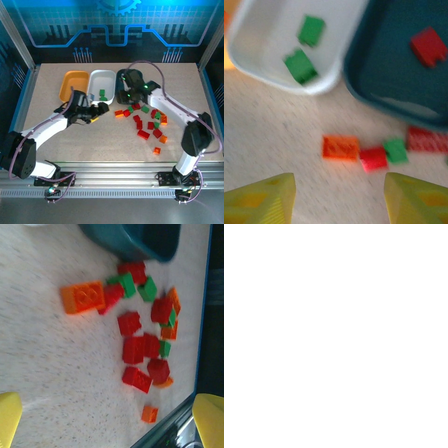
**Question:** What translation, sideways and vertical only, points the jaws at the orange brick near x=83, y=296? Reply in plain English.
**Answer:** The offset is 27 mm to the left and 19 mm up.

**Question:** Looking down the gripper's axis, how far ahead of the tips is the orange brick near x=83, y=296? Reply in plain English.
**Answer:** 136 mm more.

